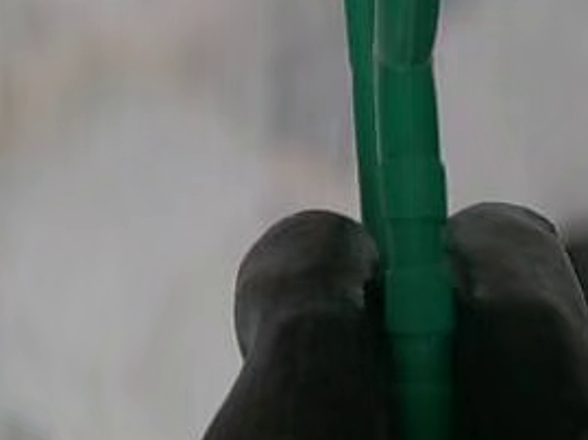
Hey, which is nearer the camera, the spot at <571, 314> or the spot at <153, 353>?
the spot at <571, 314>
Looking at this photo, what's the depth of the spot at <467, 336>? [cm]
7.2 centimeters
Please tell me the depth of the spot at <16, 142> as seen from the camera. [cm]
72.8 centimeters
